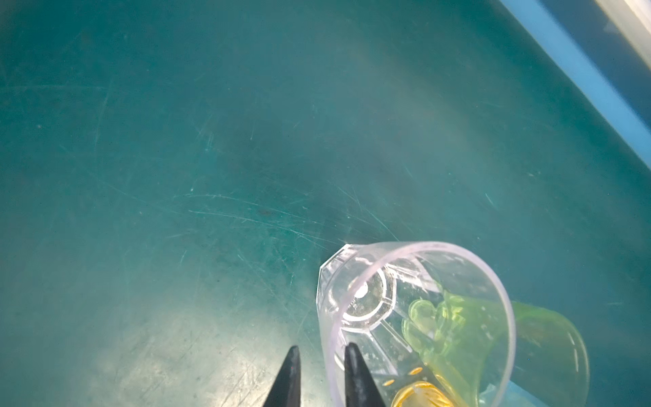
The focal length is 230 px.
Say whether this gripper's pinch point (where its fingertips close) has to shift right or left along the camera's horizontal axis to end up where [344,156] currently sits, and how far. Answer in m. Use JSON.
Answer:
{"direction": "right", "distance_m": 0.020}

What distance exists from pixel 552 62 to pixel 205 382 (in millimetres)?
388

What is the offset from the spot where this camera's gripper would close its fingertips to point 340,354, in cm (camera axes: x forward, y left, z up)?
(7.8, -1.6, -4.0)

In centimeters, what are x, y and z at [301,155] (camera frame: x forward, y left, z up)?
(17.0, 1.4, 4.8)

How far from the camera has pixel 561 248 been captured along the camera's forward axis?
220 millimetres

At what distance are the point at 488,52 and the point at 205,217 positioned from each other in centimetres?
26.9

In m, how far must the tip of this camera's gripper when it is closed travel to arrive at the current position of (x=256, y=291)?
0.084

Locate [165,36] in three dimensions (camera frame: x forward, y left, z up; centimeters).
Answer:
(15.2, 10.3, 11.7)

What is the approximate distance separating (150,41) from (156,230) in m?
0.116

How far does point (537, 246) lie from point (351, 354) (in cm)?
23.2

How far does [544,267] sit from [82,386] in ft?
1.239

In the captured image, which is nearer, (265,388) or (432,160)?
(265,388)

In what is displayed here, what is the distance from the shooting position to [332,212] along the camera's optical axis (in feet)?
0.574

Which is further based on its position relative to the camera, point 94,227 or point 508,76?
point 508,76

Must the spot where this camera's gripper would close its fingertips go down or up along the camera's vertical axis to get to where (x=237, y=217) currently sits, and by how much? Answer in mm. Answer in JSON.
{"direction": "up", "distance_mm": 56}

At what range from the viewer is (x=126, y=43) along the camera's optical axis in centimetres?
14.7

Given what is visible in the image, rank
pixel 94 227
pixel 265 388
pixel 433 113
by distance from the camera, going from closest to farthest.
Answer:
pixel 94 227, pixel 265 388, pixel 433 113

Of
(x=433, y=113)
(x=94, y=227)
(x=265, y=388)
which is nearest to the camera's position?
(x=94, y=227)

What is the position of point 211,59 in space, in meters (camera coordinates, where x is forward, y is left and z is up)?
(0.157, 0.075, 0.106)

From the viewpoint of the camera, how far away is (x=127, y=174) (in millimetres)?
148

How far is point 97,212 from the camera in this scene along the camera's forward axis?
145mm

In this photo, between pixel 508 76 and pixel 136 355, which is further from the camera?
pixel 508 76

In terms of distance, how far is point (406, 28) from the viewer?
7.26 inches

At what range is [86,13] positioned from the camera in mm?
143

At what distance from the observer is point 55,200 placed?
0.460 feet

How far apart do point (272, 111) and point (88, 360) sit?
19.5 cm

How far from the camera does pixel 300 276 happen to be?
171 millimetres
